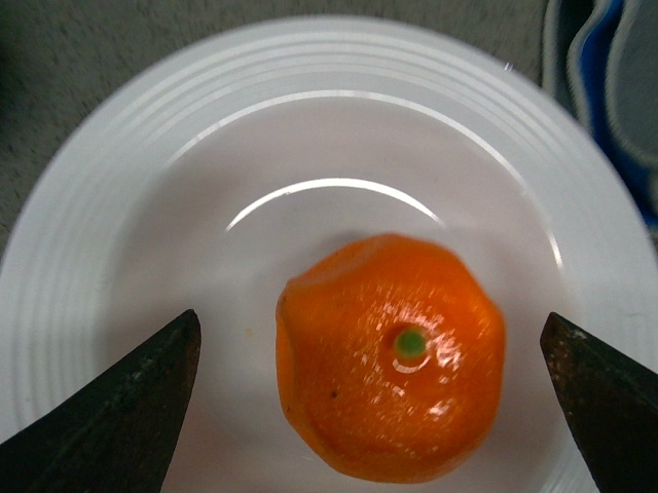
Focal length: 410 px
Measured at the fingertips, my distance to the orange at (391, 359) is 1.0 centimeters.
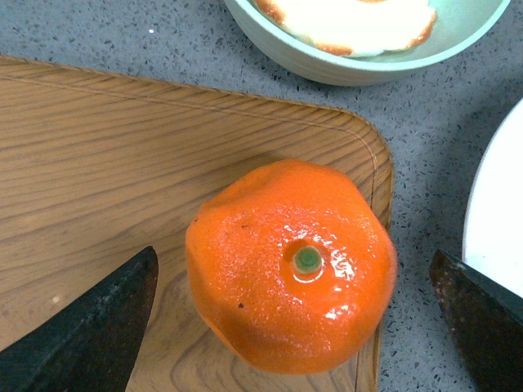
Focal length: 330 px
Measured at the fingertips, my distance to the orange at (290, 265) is 0.9 centimeters.
